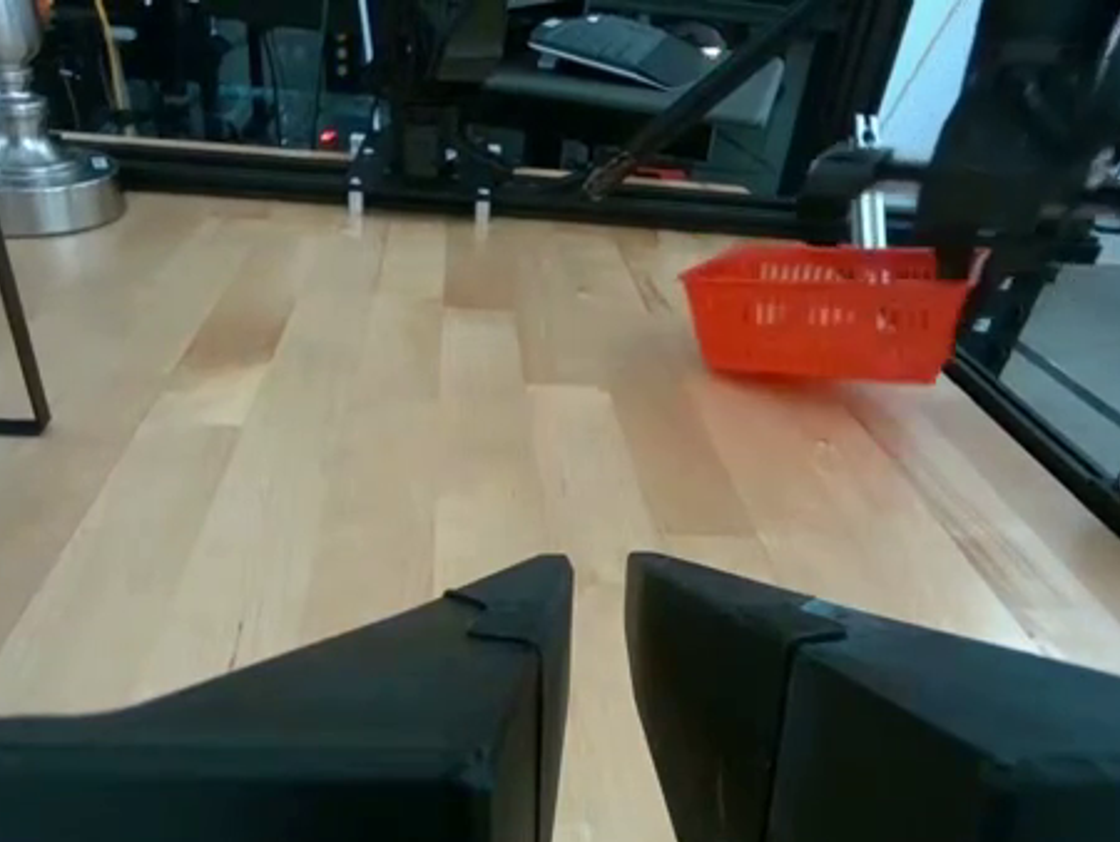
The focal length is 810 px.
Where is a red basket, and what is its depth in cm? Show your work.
Position in the image: (830, 312)
Endpoints: (694, 306), (957, 317)
Size in the image = sqrt((957 - 694)^2 + (317 - 306)^2) = 263 px
Real size: about 13.9 cm
Distance from the camera = focal length * real size / size in the image = 810 * 13.9 / 263 = 42.8 cm
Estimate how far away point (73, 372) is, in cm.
42.1
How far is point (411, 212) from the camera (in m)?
0.72
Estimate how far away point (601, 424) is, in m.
0.43
